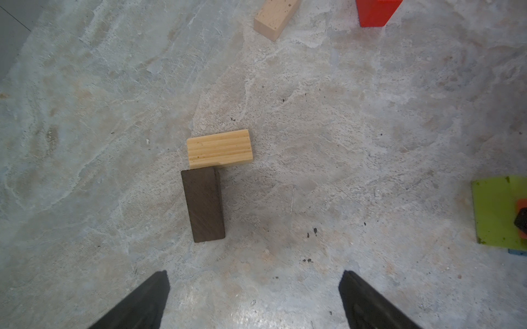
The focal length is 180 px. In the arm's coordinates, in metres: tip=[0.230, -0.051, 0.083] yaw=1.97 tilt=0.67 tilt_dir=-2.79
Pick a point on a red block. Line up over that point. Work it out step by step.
Red block: at (376, 10)
Spot straight below the gripper: (249, 252)
Error right in the image ≈ 0.138 m
Error up in the image ≈ 0.237 m
Image right, in the arm's axes = (cos(yaw), sin(yaw)) = (cos(1.97), sin(1.97)) = (-0.389, 0.921)
Image up, in the arm's axes = (-sin(yaw), cos(yaw)) = (-0.921, -0.389)
Move = error right × image right + error up × image up = 0.138 × (-0.389, 0.921) + 0.237 × (-0.921, -0.389) = (-0.272, 0.035) m
New position = tip + move = (0.230, -0.051) + (-0.272, 0.035) = (-0.042, -0.016) m
Distance to move = √((-0.272)² + 0.035²) = 0.274 m
Already lined up (within 0.02 m)? 0.274 ≥ 0.02, so no
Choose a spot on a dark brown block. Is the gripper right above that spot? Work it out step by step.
Dark brown block: at (202, 189)
Spot straight below the gripper: (249, 252)
Error right in the image ≈ -0.043 m
Error up in the image ≈ 0.053 m
Image right, in the arm's axes = (cos(yaw), sin(yaw)) = (cos(1.97), sin(1.97)) = (-0.389, 0.921)
Image up, in the arm's axes = (-sin(yaw), cos(yaw)) = (-0.921, -0.389)
Move = error right × image right + error up × image up = -0.043 × (-0.389, 0.921) + 0.053 × (-0.921, -0.389) = (-0.032, -0.060) m
New position = tip + move = (0.230, -0.051) + (-0.032, -0.060) = (0.198, -0.111) m
Distance to move = √((-0.032)² + (-0.060)²) = 0.068 m
Lined up (within 0.02 m)? 0.068 ≥ 0.02, so no
